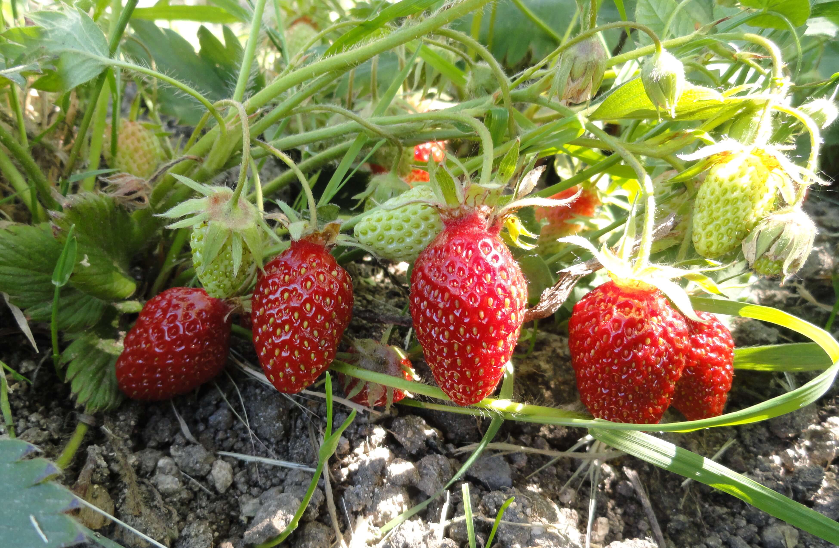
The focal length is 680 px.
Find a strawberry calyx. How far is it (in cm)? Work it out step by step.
Location: (221, 222)
Edge pixels: (175, 176), (262, 246)
Size in pixels = sqrt((262 - 175)**2 + (246 - 176)**2) = 112 px
True size ~ 2.3 cm
Distance from the camera = focal length * true size / size in pixels = 680 * 2.3 / 112 = 14.0 cm
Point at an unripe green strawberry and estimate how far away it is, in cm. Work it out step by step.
Location: (732, 201)
Edge pixels: (700, 254), (760, 155)
Size in pixels = sqrt((760 - 700)**2 + (254 - 155)**2) = 116 px
True size ~ 2.5 cm
Distance from the camera = focal length * true size / size in pixels = 680 * 2.5 / 116 = 14.7 cm
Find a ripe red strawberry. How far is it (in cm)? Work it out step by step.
Location: (467, 306)
Edge pixels: (466, 405), (467, 214)
Size in pixels = sqrt((467 - 466)**2 + (405 - 214)**2) = 191 px
True size ~ 3.8 cm
Distance from the camera = focal length * true size / size in pixels = 680 * 3.8 / 191 = 13.5 cm
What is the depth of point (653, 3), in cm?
18.1
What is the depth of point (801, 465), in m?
0.167
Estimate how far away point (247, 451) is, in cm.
15.9
